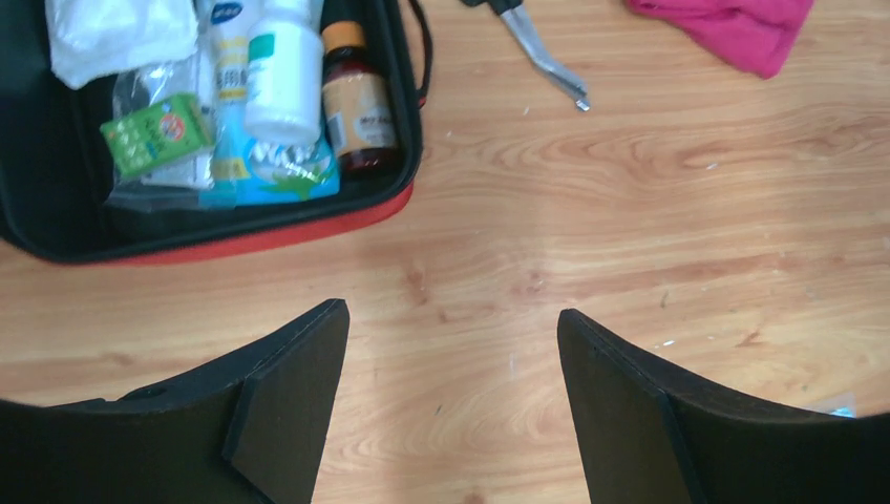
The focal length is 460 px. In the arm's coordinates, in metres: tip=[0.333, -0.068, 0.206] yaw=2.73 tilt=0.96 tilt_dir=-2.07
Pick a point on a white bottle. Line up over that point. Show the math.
White bottle: at (282, 114)
Spot straight below the gripper: (420, 301)
Error right in the picture ≈ -0.088 m
Error up in the picture ≈ 0.109 m
Picture right, in the arm's axes = (cos(yaw), sin(yaw)) = (cos(2.73), sin(2.73)) = (-0.916, 0.400)
Picture up, in the arm's axes = (-sin(yaw), cos(yaw)) = (-0.400, -0.916)
Move = error right × picture right + error up × picture up = -0.088 × (-0.916, 0.400) + 0.109 × (-0.400, -0.916) = (0.037, -0.135) m
Goal = tip + move = (0.333, -0.068) + (0.037, -0.135) = (0.370, -0.203) m
Length of the move = √(0.037² + (-0.135)²) = 0.140 m
Lined up before the move (within 0.02 m)? 0.140 ≥ 0.02, so no
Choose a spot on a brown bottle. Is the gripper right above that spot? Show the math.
Brown bottle: at (357, 104)
Spot straight below the gripper: (420, 301)
Error right in the picture ≈ -0.045 m
Error up in the picture ≈ 0.124 m
Picture right, in the arm's axes = (cos(yaw), sin(yaw)) = (cos(2.73), sin(2.73)) = (-0.916, 0.400)
Picture up, in the arm's axes = (-sin(yaw), cos(yaw)) = (-0.400, -0.916)
Move = error right × picture right + error up × picture up = -0.045 × (-0.916, 0.400) + 0.124 × (-0.400, -0.916) = (-0.008, -0.132) m
Goal = tip + move = (0.333, -0.068) + (-0.008, -0.132) = (0.325, -0.200) m
Length of the move = √((-0.008)² + (-0.132)²) = 0.132 m
Lined up (within 0.02 m)? 0.132 ≥ 0.02, so no
